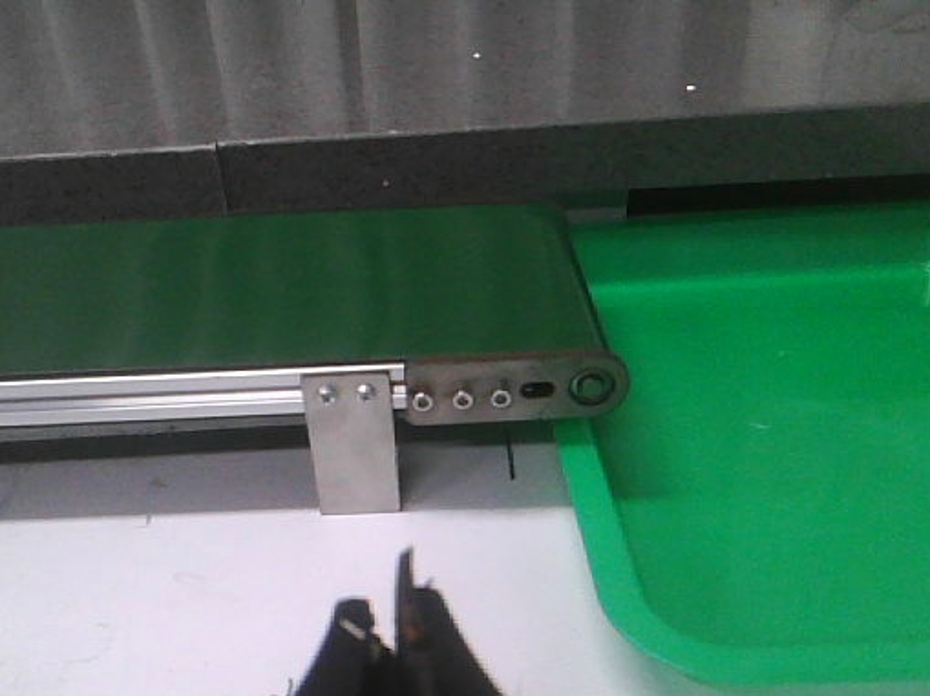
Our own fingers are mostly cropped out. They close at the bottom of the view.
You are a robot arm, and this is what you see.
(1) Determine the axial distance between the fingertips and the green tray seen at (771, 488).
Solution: 0.231 metres
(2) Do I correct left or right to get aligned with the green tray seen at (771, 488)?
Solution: right
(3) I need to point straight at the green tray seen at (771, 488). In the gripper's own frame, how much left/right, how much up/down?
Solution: right by 0.154 metres, down by 0.082 metres
